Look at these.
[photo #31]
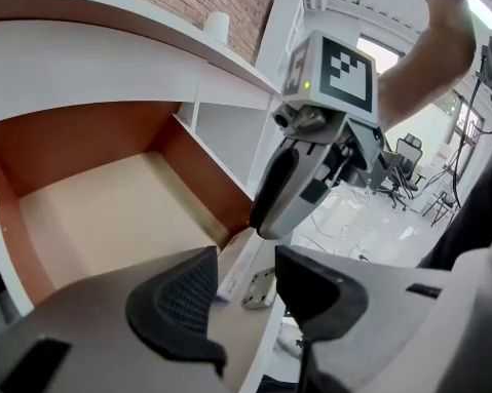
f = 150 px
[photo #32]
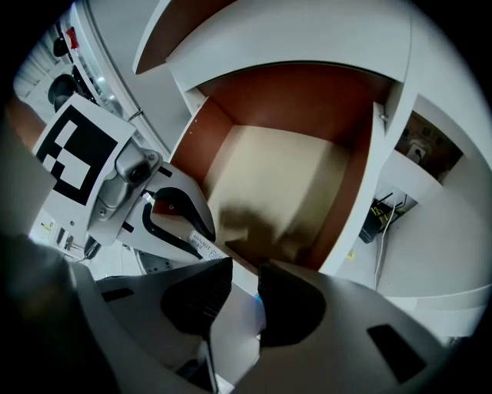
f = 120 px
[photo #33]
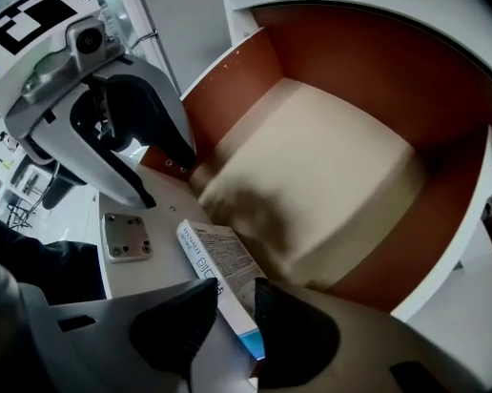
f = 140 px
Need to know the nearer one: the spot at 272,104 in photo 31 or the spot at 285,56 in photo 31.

The spot at 272,104 in photo 31.

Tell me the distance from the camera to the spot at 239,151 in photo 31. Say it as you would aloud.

Eighty centimetres.

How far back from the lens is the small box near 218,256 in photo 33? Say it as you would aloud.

Twelve centimetres.

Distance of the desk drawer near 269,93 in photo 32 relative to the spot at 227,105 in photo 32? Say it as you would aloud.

Ten centimetres.

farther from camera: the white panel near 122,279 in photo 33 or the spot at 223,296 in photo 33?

The spot at 223,296 in photo 33.

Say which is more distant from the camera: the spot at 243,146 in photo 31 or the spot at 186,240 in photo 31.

The spot at 243,146 in photo 31.

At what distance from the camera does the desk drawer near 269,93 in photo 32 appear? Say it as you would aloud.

Thirteen centimetres.

